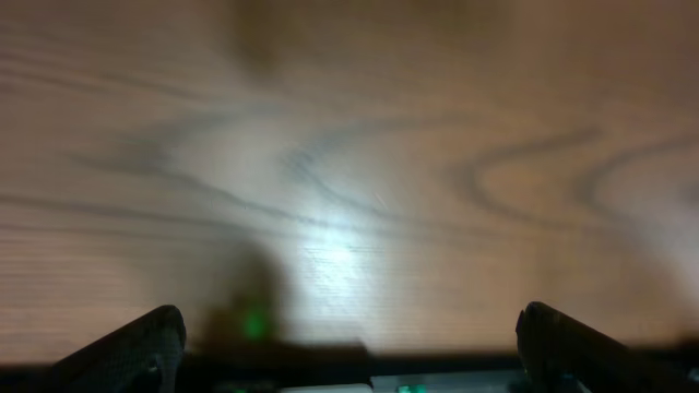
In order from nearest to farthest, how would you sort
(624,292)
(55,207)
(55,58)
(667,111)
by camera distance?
(55,58), (55,207), (667,111), (624,292)

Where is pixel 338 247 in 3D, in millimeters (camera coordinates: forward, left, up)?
(254, 10, -36)

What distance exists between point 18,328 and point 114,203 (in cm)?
12.4

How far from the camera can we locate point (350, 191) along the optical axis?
9.38 inches

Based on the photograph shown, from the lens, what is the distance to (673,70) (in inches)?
9.26

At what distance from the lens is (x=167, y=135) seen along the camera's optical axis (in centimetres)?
20.9

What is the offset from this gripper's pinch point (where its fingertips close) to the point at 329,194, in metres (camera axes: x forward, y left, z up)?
(0.142, 0.014, 0.035)

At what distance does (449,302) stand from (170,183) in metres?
0.225

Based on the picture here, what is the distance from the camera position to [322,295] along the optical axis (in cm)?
26.9

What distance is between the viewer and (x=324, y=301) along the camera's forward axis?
0.272 meters

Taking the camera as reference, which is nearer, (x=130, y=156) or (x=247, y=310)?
(x=130, y=156)

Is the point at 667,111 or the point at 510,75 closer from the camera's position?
the point at 510,75

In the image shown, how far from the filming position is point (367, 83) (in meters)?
0.213

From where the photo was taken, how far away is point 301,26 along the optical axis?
196mm

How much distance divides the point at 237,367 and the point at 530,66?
306 mm

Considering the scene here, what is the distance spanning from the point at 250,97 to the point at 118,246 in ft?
0.438

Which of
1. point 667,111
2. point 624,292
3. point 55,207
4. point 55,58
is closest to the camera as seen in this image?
point 55,58

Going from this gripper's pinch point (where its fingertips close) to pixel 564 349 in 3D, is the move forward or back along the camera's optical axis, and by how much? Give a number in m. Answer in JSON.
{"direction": "back", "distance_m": 0.018}

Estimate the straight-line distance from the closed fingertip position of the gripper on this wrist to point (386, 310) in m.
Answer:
0.198

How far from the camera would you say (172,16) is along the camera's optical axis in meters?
0.186

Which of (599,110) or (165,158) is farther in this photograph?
(599,110)

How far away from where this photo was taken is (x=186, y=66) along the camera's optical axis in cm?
19.6

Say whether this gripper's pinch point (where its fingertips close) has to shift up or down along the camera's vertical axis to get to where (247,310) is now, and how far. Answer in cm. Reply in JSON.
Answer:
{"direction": "down", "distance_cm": 5.2}

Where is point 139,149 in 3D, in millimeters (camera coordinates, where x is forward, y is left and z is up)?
(210, 127, 28)

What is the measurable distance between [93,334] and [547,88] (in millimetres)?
360

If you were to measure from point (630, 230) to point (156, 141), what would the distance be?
0.355 m

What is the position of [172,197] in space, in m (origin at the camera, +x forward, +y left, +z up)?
(0.224, 0.114, 0.000)
